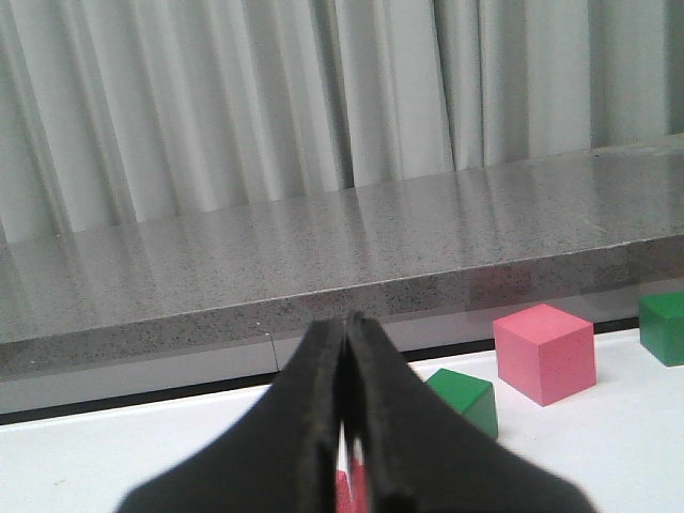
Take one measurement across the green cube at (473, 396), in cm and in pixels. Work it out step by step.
True size ≈ 5.5 cm
Edge pixels: (439, 370), (496, 414)
Size in pixels = sqrt((496 - 439)^2 + (414 - 370)^2) = 72 px
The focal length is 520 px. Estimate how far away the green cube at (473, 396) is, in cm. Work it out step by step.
Depth = focal length * true size / size in pixels = 520 * 5.5 / 72 = 39.7 cm
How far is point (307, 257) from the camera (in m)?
0.666
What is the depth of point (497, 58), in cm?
105.0
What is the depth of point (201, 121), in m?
1.111
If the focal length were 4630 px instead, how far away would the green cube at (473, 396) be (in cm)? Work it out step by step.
Depth = focal length * true size / size in pixels = 4630 * 5.5 / 72 = 353.7 cm
